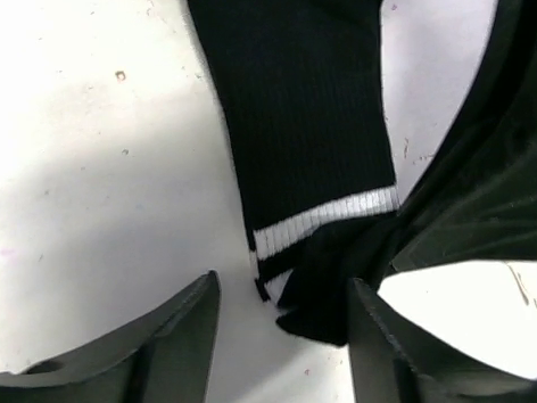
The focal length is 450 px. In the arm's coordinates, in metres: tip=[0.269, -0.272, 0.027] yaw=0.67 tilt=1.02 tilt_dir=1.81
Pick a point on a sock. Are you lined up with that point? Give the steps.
Sock: at (288, 25)
Spot straight below the gripper: (257, 281)
Gap right in the image ≈ 0.007 m
Gap up in the image ≈ 0.093 m
Image right, in the arm's axes = (cos(yaw), sin(yaw)) = (cos(0.67), sin(0.67)) = (0.784, 0.621)
Image up, in the arm's axes = (-sin(yaw), cos(yaw)) = (-0.621, 0.784)
Move = gap right × image right + gap up × image up = 0.007 × (0.784, 0.621) + 0.093 × (-0.621, 0.784) = (-0.052, 0.077) m
Goal = tip + move = (0.269, -0.272) + (-0.052, 0.077) = (0.217, -0.195) m
Distance to move = √((-0.052)² + 0.077²) = 0.093 m
Lined up (within 0.02 m)? 0.093 ≥ 0.02, so no
